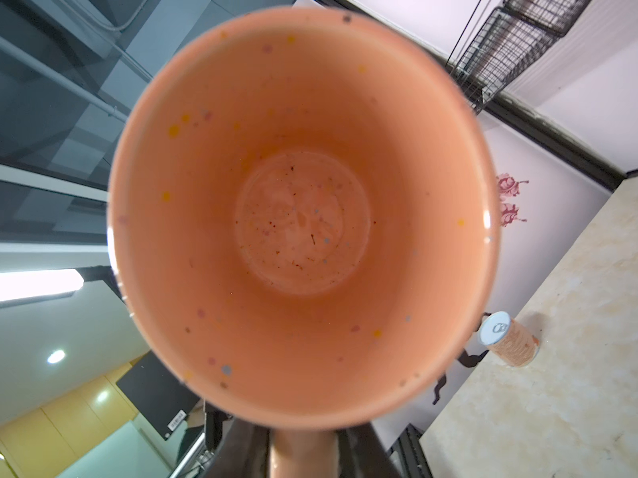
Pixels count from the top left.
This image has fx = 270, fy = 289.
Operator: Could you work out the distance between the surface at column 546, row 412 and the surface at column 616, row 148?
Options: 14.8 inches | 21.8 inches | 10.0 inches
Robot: 21.8 inches
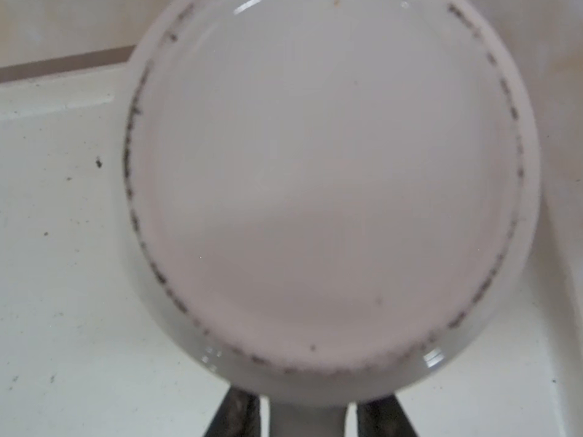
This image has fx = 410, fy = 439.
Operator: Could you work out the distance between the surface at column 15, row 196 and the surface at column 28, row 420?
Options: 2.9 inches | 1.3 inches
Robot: 2.9 inches
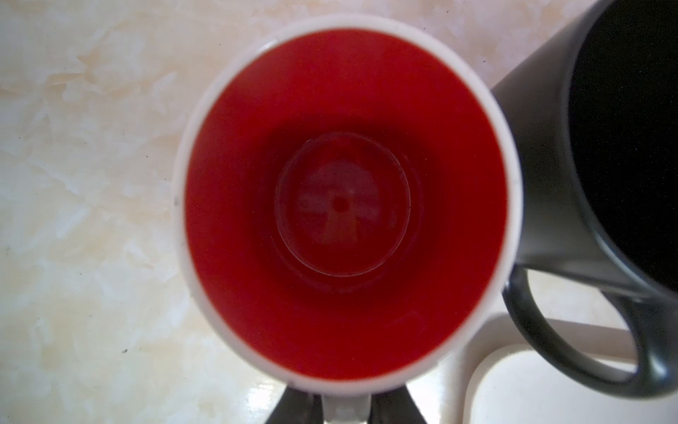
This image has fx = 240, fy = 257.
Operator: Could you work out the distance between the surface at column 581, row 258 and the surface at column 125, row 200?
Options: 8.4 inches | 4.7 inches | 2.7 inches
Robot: 8.4 inches
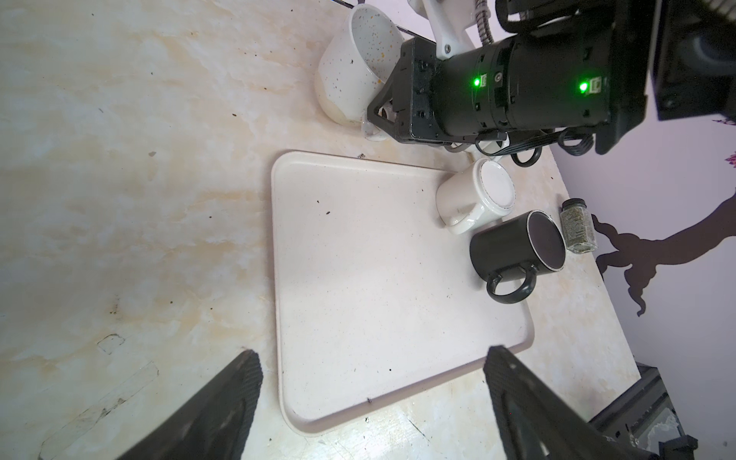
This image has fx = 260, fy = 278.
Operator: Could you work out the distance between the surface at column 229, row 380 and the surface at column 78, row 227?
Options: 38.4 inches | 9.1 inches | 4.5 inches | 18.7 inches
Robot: 9.1 inches
